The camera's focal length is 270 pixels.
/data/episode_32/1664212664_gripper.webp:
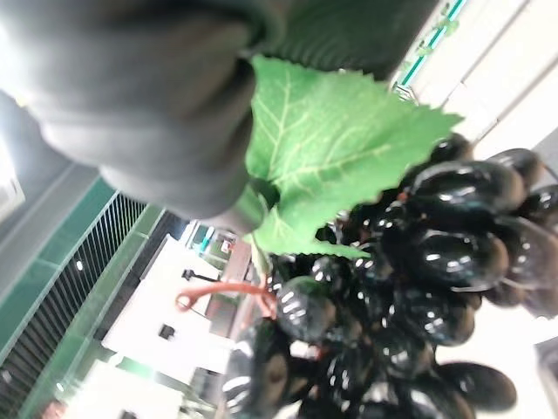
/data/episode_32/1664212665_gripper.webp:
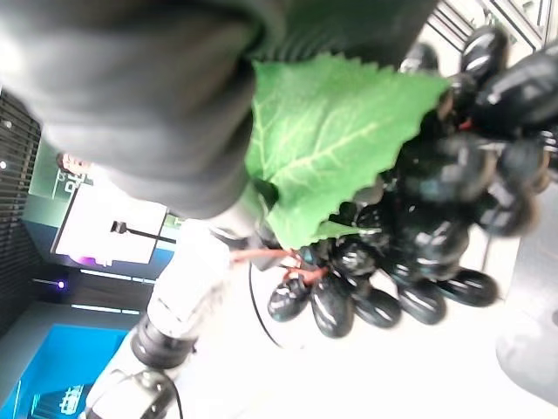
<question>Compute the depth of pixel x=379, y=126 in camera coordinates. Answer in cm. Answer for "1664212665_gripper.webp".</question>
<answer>8.2</answer>
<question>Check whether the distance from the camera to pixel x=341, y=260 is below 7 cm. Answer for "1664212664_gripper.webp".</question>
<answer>No</answer>
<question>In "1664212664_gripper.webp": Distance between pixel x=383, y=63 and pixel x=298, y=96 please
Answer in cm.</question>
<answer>2.6</answer>
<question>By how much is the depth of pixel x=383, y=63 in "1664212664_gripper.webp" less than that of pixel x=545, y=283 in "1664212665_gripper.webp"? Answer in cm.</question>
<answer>31.3</answer>
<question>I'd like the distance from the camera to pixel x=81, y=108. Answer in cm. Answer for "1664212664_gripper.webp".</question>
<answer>4.6</answer>
